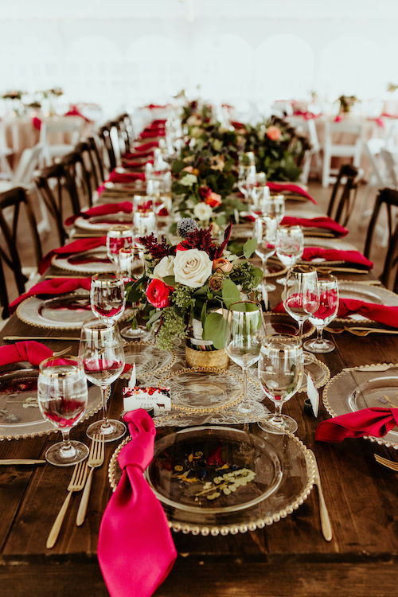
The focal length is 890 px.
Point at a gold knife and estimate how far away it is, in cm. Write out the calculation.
Pixel: (321, 504)
Edge pixels: (311, 450), (329, 540)
Size in the image = √((329 - 311)² + (540 - 450)²) = 92 px
True size ≈ 13.7 cm
Distance from the camera = focal length · true size / size in the image = 890 · 13.7 / 92 = 132.5 cm
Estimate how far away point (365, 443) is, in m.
1.529
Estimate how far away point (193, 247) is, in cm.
169.0
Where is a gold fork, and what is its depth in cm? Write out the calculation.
Pixel: (92, 465)
Edge pixels: (78, 525), (100, 435)
Size in the image = √((100 - 78)² + (525 - 435)²) = 93 px
True size ≈ 15.5 cm
Distance from the camera = focal length · true size / size in the image = 890 · 15.5 / 93 = 148.3 cm
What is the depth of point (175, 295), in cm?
169.7
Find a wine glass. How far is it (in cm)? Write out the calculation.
Pixel: (103, 370)
Edge pixels: (96, 319), (109, 440)
Size in the image = √((109 - 96)² + (440 - 319)²) = 122 px
True size ≈ 21.2 cm
Distance from the camera = focal length · true size / size in the image = 890 · 21.2 / 122 = 154.7 cm
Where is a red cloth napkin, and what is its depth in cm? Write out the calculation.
Pixel: (52, 289)
Edge pixels: (9, 303), (91, 278)
Size in the image = √((91 - 9)² + (303 - 278)²) = 86 px
True size ≈ 20.8 cm
Distance from the camera = focal length · true size / size in the image = 890 · 20.8 / 86 = 215.3 cm
